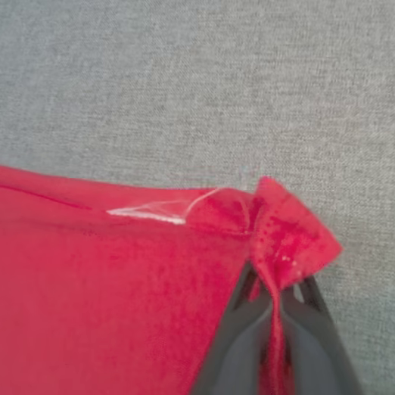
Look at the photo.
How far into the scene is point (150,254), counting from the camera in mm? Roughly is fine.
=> 150 mm
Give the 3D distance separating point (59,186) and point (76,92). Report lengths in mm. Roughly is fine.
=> 50 mm
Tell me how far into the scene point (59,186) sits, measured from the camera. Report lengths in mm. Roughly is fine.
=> 180 mm
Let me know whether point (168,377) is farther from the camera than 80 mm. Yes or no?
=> Yes
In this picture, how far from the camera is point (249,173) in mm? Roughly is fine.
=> 149 mm
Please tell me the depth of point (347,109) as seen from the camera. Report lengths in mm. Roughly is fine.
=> 140 mm
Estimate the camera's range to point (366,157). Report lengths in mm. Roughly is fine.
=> 132 mm
